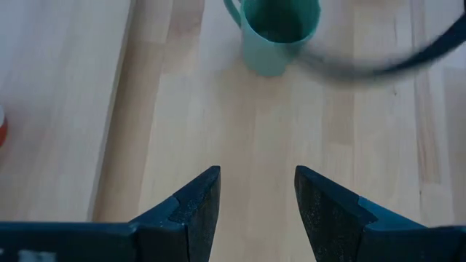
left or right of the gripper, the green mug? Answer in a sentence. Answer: For the green mug, it's right.
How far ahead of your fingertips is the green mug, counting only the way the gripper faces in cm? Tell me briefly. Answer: 26.6 centimeters from the fingertips.
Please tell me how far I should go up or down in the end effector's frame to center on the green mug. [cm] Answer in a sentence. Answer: You need 8.9 centimeters up.
